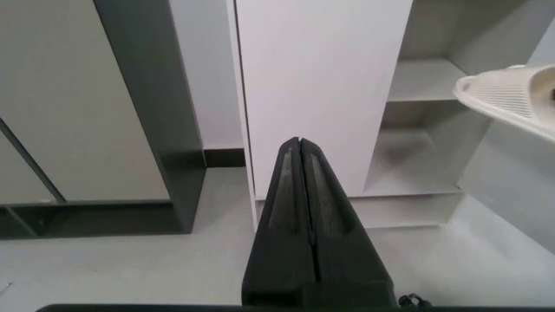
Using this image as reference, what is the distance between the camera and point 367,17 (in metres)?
0.427

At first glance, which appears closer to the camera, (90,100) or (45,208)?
(90,100)

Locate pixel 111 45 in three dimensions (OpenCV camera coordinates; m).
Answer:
(-0.259, -0.180, 0.440)

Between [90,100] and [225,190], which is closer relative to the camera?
[90,100]

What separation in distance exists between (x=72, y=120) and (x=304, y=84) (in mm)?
436

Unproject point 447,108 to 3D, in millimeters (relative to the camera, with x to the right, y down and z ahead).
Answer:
(449, -135, 739)

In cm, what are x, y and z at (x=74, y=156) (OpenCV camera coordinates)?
(-41.9, -0.8, 58.2)

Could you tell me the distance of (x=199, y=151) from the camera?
2.964 feet

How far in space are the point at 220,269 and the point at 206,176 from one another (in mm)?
339

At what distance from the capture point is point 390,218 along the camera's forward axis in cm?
77.3

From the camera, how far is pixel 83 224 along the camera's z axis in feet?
2.542

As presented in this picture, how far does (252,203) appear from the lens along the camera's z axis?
0.684 metres

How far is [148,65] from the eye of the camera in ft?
1.812

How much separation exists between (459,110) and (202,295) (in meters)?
0.754

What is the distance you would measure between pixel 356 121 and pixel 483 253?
1.723 ft

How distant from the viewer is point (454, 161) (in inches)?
28.01

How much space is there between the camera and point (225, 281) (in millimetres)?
672

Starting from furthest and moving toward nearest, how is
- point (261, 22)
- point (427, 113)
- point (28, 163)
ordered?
point (427, 113) > point (28, 163) > point (261, 22)

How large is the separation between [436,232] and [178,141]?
72.9cm

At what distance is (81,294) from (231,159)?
1.761ft

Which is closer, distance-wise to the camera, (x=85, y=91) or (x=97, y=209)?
(x=85, y=91)

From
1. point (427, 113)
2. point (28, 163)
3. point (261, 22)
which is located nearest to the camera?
point (261, 22)

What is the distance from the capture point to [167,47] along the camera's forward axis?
64.6cm
